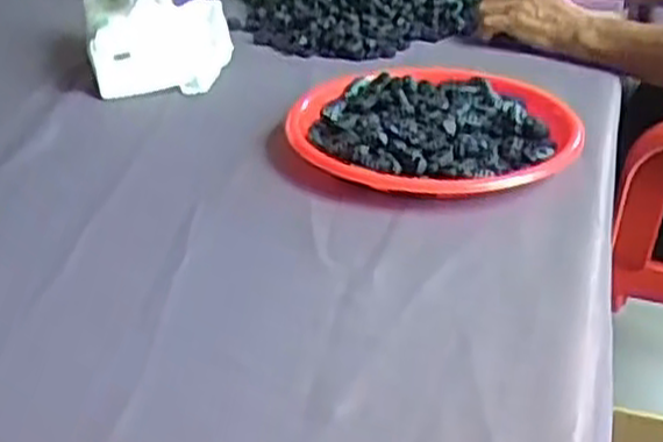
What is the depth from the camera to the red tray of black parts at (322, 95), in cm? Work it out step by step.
Edges: (286, 117), (583, 147)
Physical size parallel to the image plane ~ 23.9 cm
Size in pixels = sqrt((583 - 286)**2 + (147 - 117)**2) = 299 px
Focal length ~ 900 px
Distance = focal length * physical size / size in pixels = 900 * 23.9 / 299 = 71.9 cm
